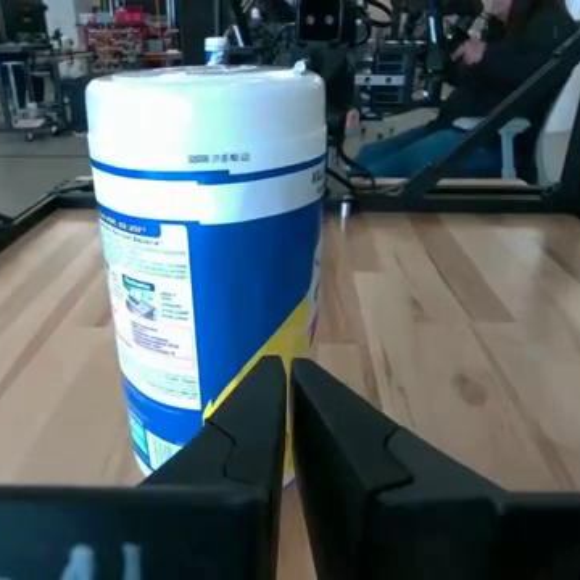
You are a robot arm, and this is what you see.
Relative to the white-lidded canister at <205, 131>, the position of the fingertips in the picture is lower.
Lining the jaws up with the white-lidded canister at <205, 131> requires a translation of 24 millimetres to the left and 48 millimetres up.
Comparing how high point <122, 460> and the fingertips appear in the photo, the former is lower.
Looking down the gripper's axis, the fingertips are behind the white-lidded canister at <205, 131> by 83 millimetres.
